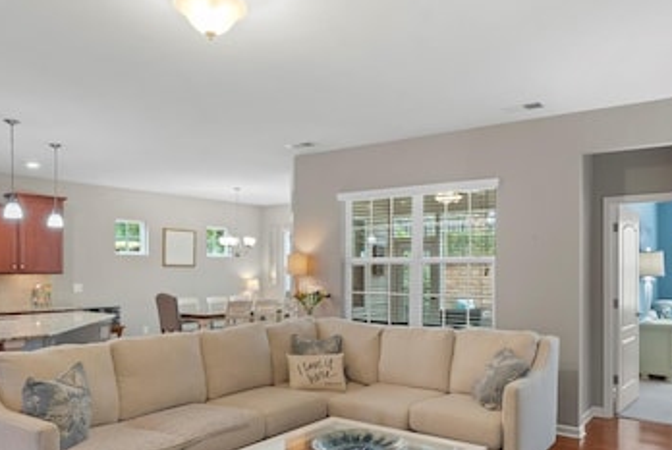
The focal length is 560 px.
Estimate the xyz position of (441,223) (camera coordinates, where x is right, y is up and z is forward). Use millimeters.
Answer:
(1030, 7, 5445)

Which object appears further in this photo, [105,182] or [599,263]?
[105,182]

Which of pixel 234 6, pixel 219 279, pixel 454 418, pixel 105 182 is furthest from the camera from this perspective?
pixel 219 279

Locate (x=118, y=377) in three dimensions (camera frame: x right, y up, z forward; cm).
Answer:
(-131, -93, 342)

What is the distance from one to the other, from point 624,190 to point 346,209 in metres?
2.72

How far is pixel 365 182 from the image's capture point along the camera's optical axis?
233 inches

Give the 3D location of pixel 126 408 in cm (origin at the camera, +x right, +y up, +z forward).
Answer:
(-125, -110, 336)

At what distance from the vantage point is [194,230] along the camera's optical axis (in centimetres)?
979

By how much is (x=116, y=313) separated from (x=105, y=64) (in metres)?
5.25

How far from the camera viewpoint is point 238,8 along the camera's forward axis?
2564 mm

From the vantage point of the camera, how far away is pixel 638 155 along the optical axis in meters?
4.83

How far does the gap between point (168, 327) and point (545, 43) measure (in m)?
5.97

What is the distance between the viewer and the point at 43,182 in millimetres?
7967

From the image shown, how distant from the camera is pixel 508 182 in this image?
495 cm

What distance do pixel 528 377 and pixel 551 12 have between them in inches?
84.4

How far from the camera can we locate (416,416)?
356 cm

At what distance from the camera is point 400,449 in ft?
9.31

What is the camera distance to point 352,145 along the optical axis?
597 cm

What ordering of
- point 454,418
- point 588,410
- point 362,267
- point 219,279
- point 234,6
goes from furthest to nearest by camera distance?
point 219,279
point 362,267
point 588,410
point 454,418
point 234,6

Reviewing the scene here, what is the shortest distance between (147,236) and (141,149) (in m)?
3.23

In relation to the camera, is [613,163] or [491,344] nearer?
[491,344]

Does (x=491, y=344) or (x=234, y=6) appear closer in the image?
(x=234, y=6)

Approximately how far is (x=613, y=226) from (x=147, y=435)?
165 inches
